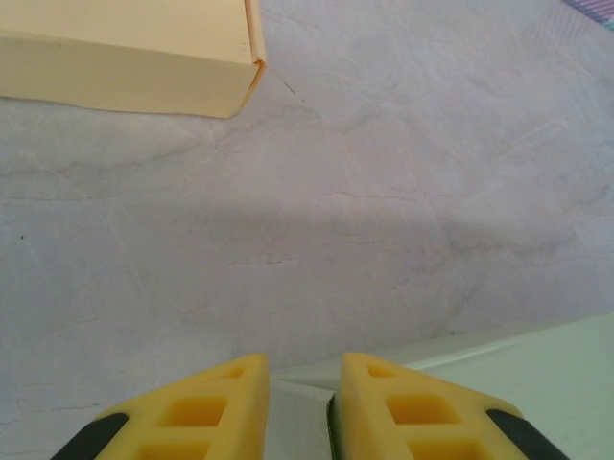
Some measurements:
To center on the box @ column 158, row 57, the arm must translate left.
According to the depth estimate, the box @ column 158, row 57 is 16.7cm from the camera.
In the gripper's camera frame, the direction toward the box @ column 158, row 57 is up.
